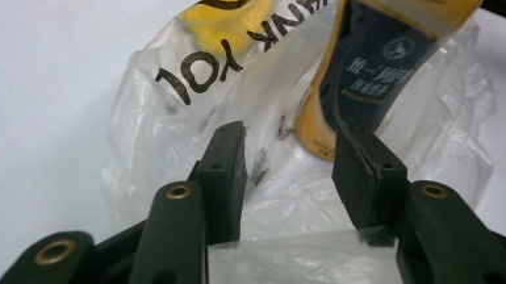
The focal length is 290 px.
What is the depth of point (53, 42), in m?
0.237
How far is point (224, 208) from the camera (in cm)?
7.3
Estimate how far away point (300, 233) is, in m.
0.169
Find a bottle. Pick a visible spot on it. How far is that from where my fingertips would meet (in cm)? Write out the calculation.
Where the fingertips would meet: at (287, 145), depth ≈ 11.4 cm
Bottle: at (405, 5), depth ≈ 11.8 cm
Forward = object depth − fingertip depth = 11.8 − 11.4 = 0.4 cm
Right of the fingertips ≈ 5.0 cm
Down from the fingertips ≈ -5.8 cm
Total distance = √(forward² + right² + down²) = √(0.4² + 5.0² + (-5.8)²) = 7.7 cm
